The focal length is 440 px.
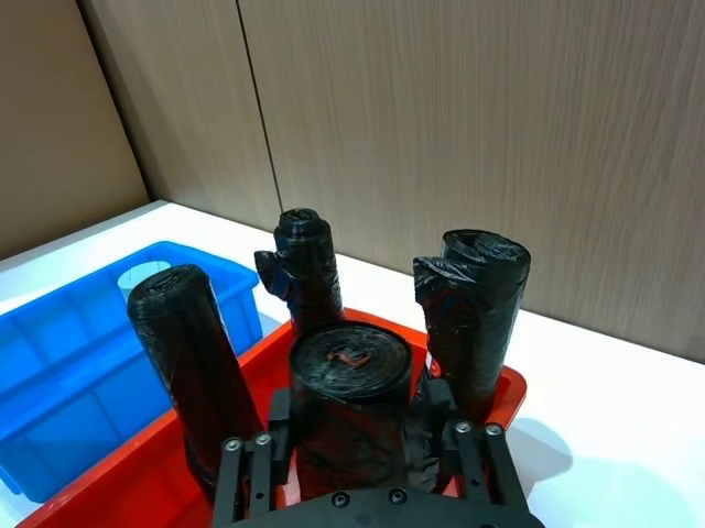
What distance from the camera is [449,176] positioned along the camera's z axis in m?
0.426

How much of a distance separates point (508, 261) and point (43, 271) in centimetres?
69.8

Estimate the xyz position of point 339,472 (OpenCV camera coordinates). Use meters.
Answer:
(-0.004, 0.074, 0.153)

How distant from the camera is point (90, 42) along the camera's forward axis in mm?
741

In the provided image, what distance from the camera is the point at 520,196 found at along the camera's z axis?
0.388 m

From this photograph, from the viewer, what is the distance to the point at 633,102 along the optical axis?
0.991ft

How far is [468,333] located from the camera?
8.82 inches

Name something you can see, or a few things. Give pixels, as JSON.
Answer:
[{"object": "pale blue lid", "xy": [143, 275]}]

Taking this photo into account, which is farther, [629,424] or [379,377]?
[629,424]

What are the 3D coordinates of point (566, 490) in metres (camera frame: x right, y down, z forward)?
(0.138, 0.144, 0.273)

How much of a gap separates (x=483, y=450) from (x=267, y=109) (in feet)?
1.680

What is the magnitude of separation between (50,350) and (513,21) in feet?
1.694

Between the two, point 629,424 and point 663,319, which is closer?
point 629,424

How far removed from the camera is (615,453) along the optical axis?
0.291 metres

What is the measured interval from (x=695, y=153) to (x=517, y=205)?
13.3 cm

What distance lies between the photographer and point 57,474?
30.8cm

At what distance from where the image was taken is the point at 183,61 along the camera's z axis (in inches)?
24.38

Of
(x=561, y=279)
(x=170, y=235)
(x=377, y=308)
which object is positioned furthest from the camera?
(x=170, y=235)
